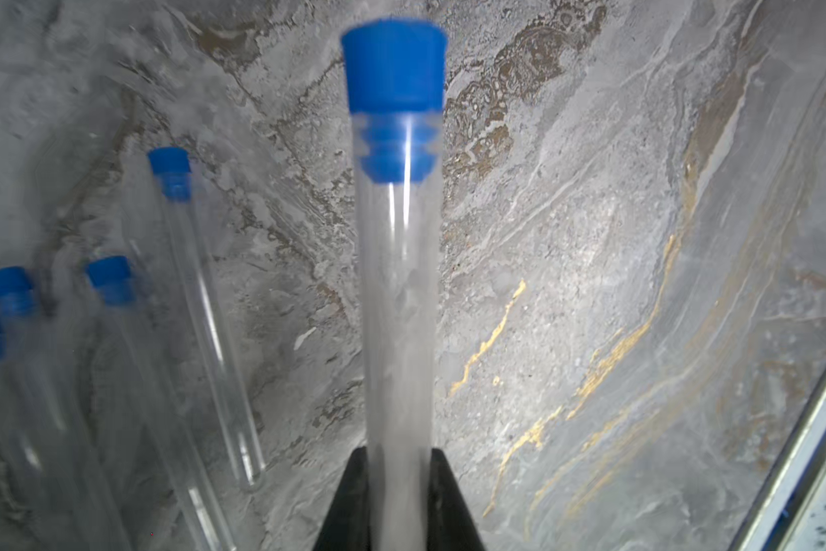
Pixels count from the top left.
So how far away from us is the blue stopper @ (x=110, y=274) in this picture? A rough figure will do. 16 centimeters.
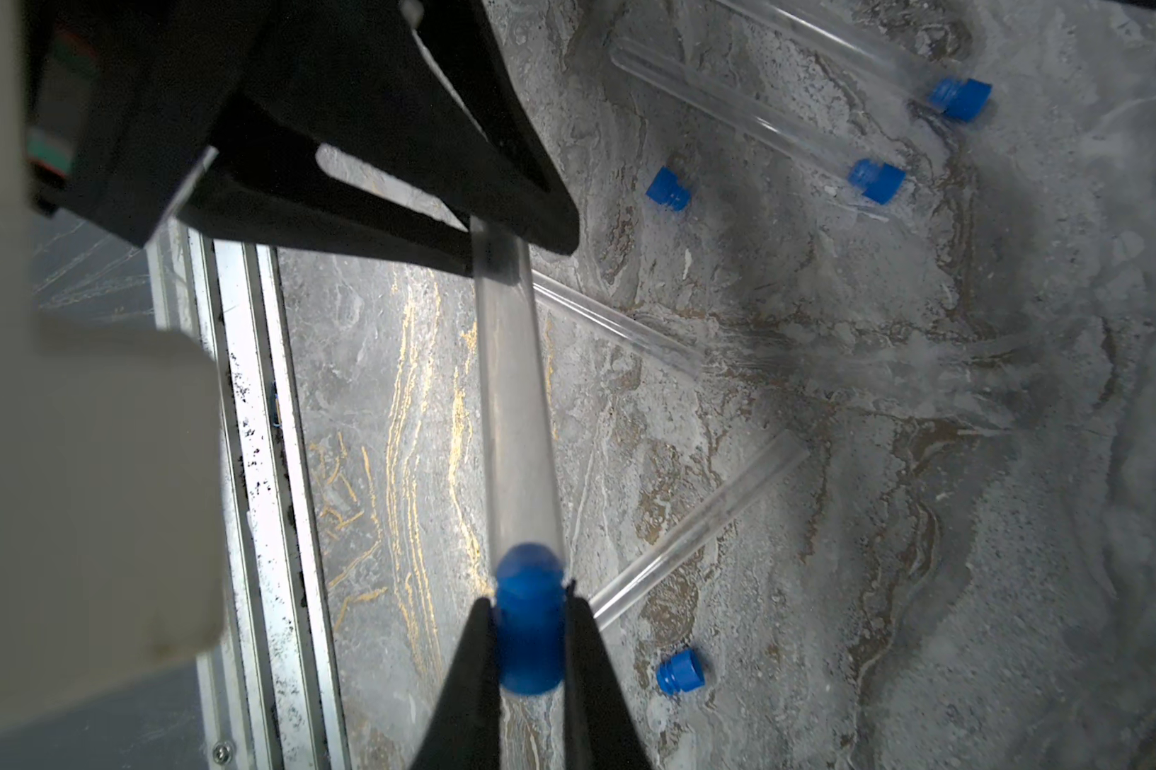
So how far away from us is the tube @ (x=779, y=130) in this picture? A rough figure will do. 25 centimeters.
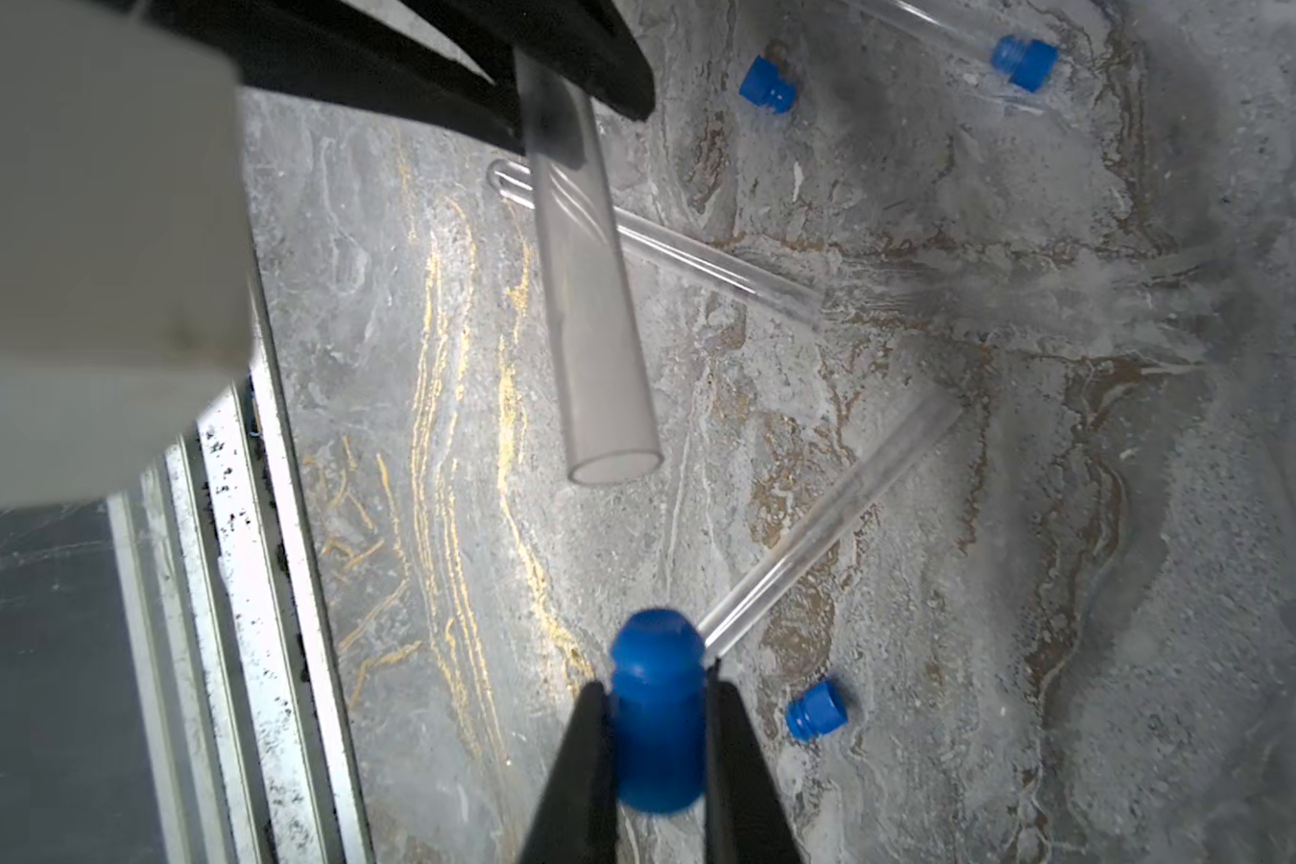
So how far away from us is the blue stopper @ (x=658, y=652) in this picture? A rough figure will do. 9 centimeters.
